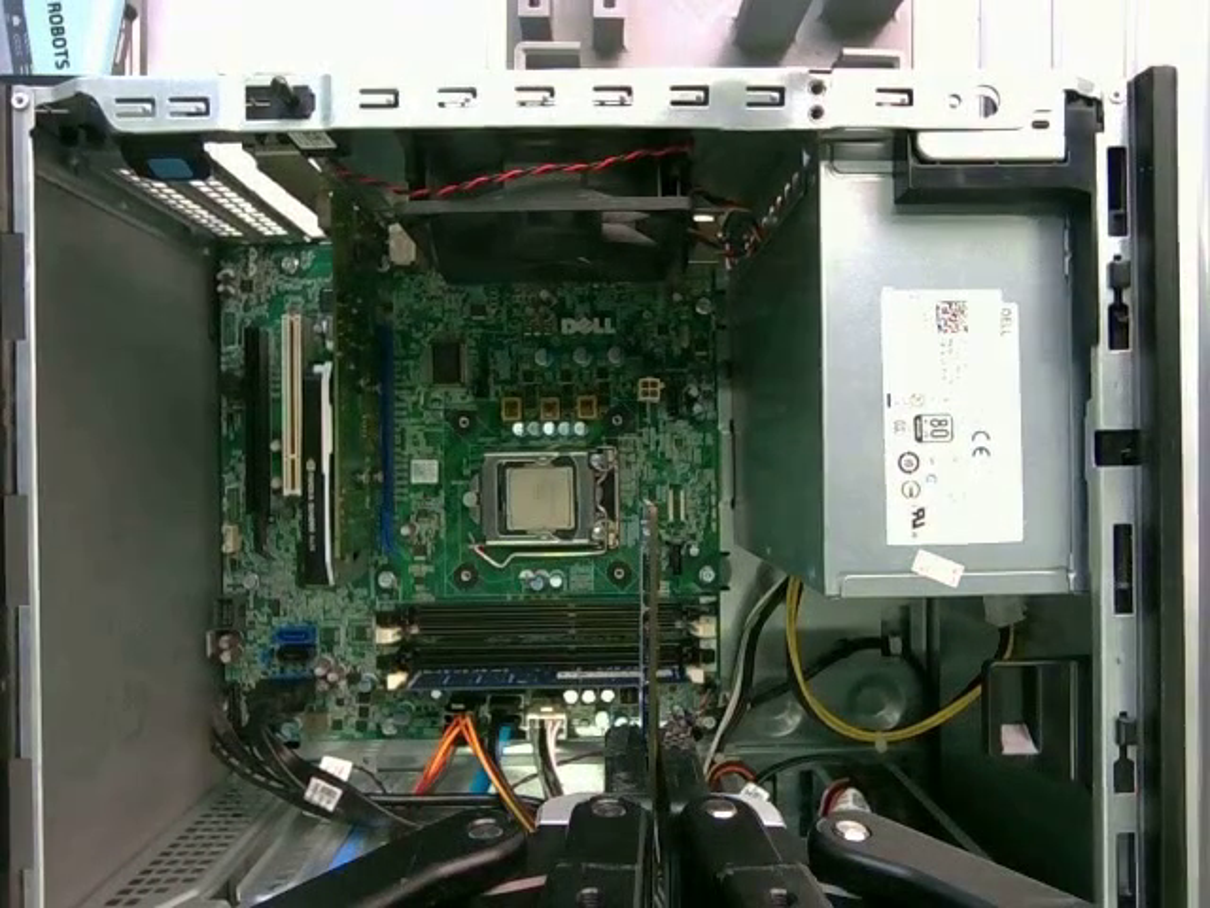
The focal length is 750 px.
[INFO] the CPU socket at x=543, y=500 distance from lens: 36cm
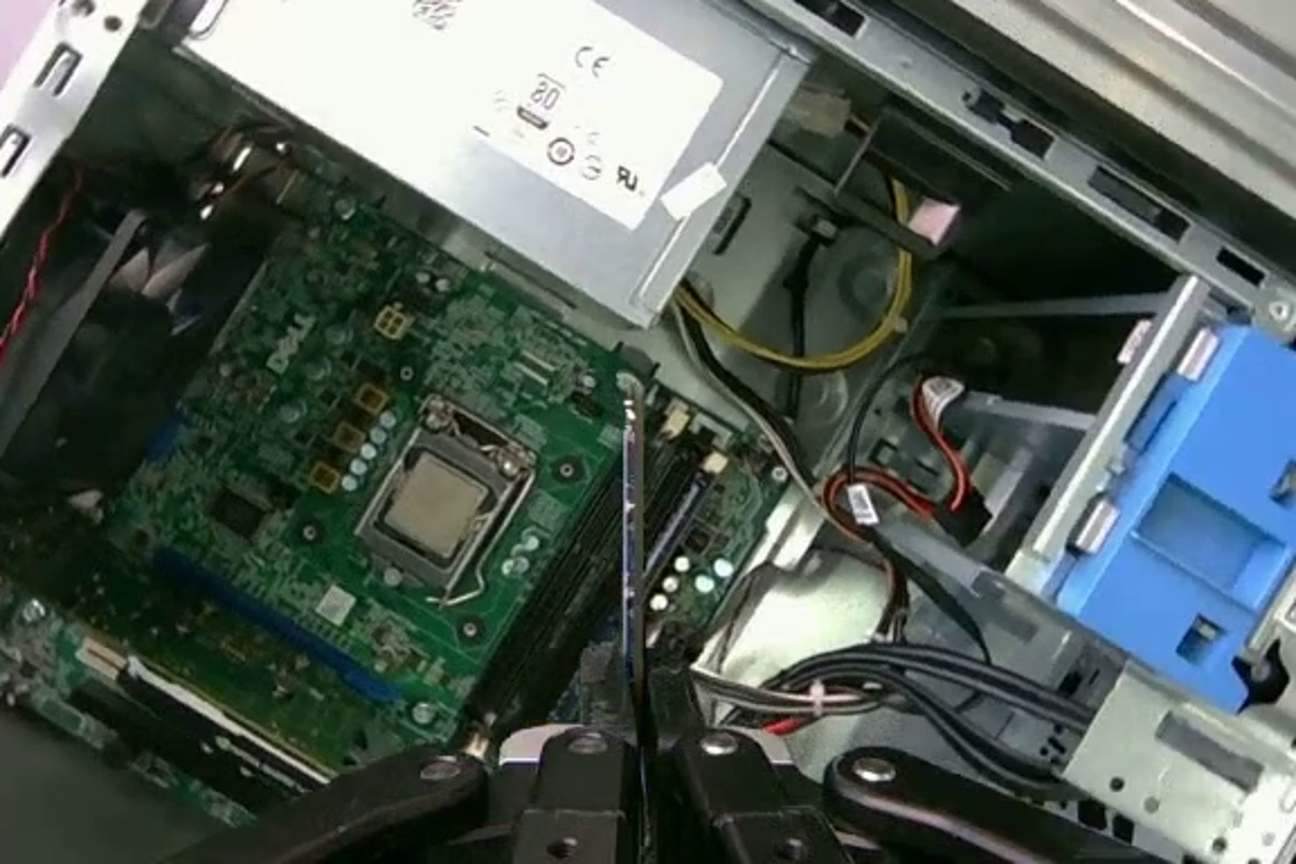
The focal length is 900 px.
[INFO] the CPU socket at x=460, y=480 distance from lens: 35cm
